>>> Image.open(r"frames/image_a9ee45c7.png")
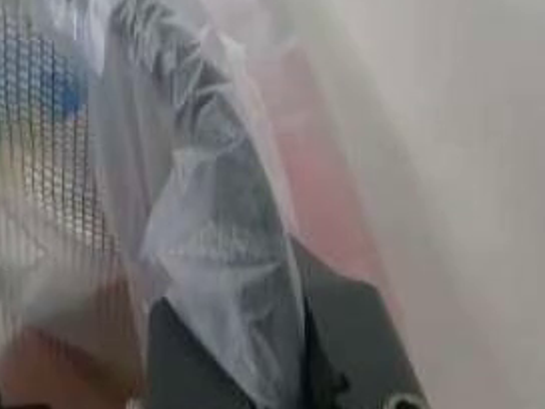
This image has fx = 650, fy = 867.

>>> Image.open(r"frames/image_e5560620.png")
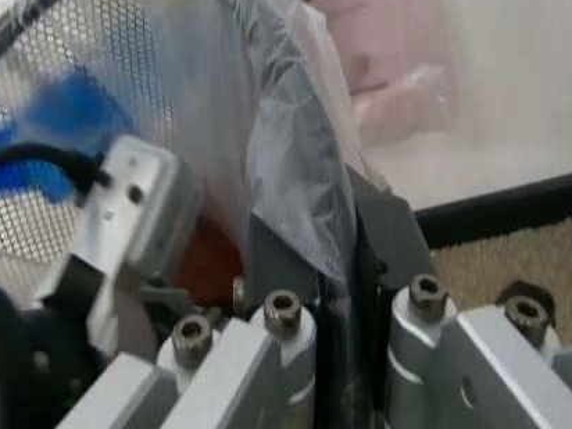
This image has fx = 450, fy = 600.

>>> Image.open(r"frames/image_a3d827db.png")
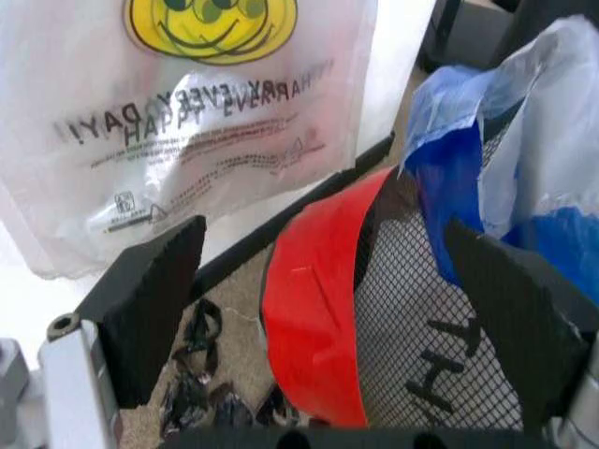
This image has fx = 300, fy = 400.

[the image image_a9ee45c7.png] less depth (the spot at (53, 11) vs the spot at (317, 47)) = spot at (53, 11)
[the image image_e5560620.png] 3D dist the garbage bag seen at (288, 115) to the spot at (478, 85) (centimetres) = 40.2
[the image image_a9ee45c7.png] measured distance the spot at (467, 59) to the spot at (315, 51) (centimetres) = 7.8
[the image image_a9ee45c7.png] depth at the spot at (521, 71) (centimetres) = 36.0
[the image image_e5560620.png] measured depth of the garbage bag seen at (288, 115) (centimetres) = 10.3
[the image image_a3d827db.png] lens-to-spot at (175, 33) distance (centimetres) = 24.0
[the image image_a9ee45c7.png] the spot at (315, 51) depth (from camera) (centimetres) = 36.4
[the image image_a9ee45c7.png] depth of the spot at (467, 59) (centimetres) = 36.0
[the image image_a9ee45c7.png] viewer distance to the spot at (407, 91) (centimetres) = 36.8
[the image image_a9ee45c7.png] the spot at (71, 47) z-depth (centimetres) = 13.5
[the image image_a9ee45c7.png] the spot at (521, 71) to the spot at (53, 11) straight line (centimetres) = 28.5
